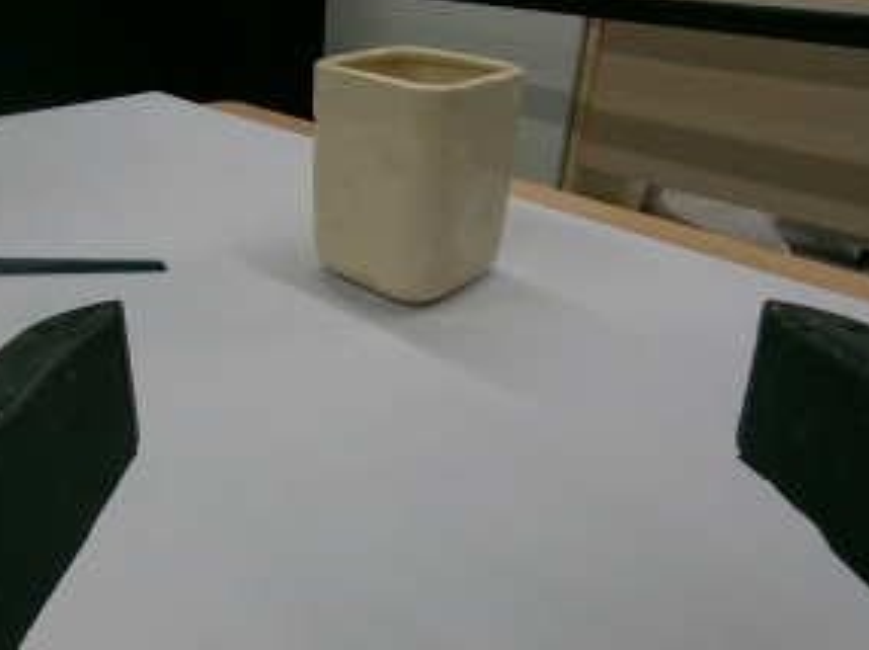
Prompt: Determine whether the cup at (414, 104) is narrower than 4cm. Yes or no?
Response: no

